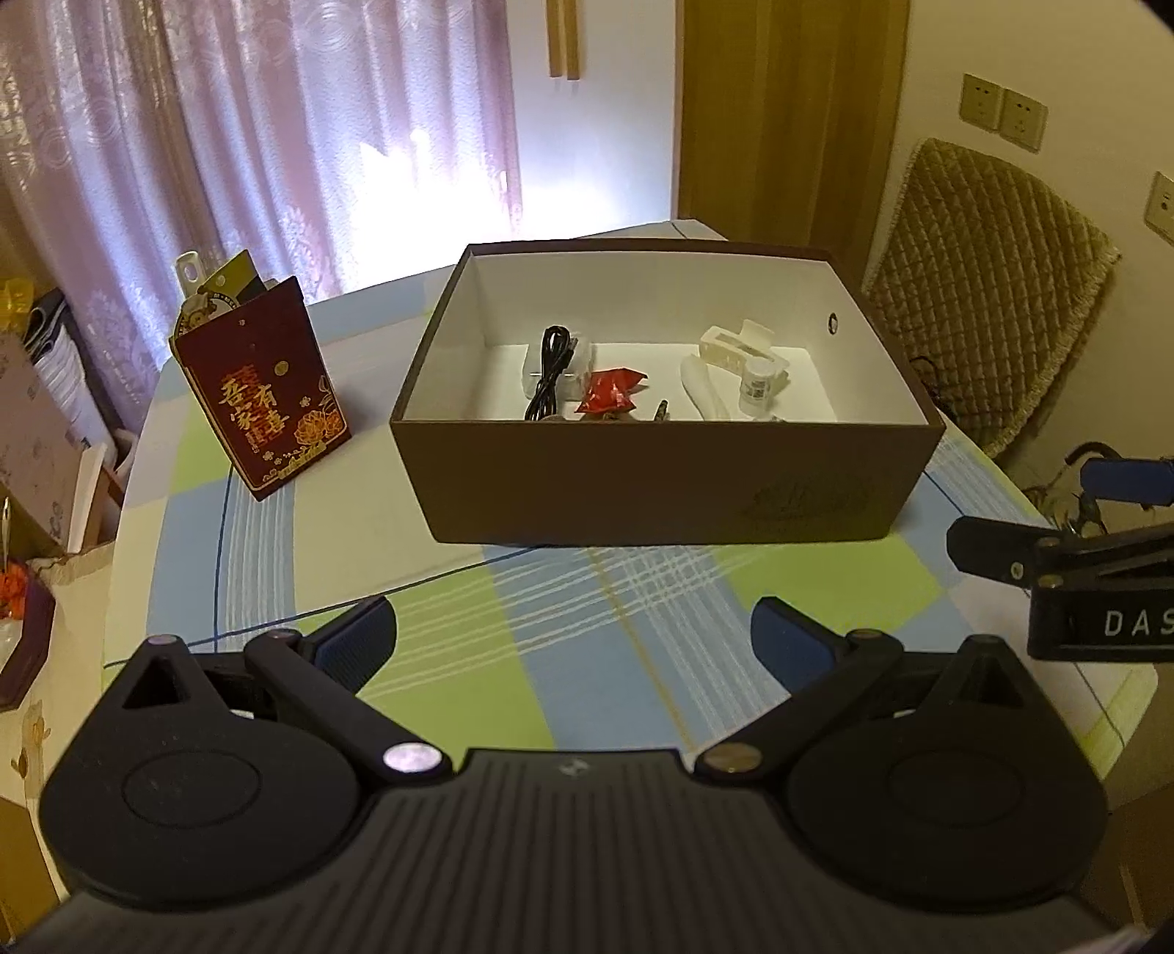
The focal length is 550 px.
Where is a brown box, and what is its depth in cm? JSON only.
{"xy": [661, 485], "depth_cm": 32.9}
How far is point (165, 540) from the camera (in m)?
0.385
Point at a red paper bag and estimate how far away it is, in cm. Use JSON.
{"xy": [268, 397], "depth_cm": 37.1}
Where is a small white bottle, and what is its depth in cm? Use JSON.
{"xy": [756, 382], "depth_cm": 43.6}
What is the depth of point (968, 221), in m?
0.663
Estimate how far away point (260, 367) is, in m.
0.352
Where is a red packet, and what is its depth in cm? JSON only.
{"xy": [611, 391], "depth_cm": 45.0}
